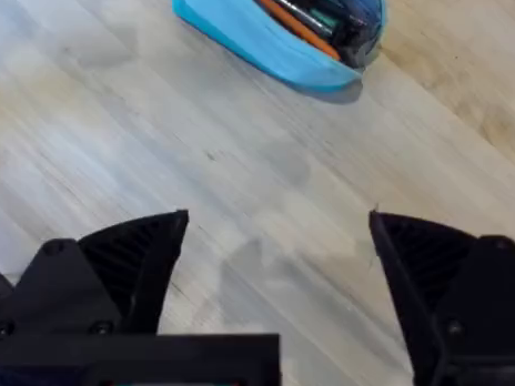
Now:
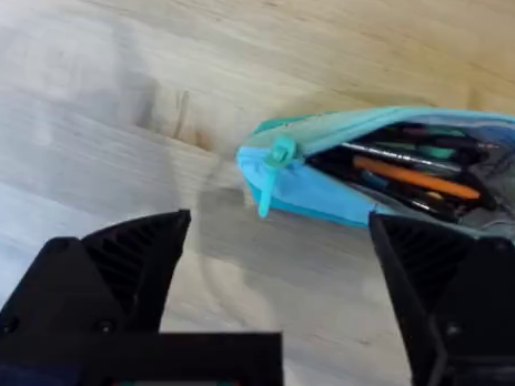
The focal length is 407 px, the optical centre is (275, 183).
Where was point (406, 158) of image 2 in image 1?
[293, 7]
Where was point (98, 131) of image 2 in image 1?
out of view
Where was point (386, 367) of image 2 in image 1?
[218, 184]
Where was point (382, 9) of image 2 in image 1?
out of view
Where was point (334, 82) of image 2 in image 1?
out of view
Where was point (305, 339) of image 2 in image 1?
[163, 135]
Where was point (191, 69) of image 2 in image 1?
out of view
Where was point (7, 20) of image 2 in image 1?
out of view
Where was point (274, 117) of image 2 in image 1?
out of view
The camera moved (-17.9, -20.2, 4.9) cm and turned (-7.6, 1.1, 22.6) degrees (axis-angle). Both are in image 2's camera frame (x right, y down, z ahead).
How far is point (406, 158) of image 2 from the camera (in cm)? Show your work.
Match in image 1: (293, 7)
Lens distortion: small
Corrected for the turn = (293, 7) rotated by (7.6, -1.1, -22.6) degrees = (201, -51)
Parallax in y = -51 - 158 = -209 px
Pixels from centre = -51 - 183 = -234 px
Depth = (focal length * move down - pixels from centre * move ahead) / parallax = (407 * (-20.2) - (-234) * 4.9) / (-209) = (-8221.4 - (-1146.6)) / (-209) = -7074.8 / (-209) = 33.9 cm
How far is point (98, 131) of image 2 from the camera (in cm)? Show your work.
Match in image 1: out of view, so can't triangulate
Depth by eye ~ 37.7 cm
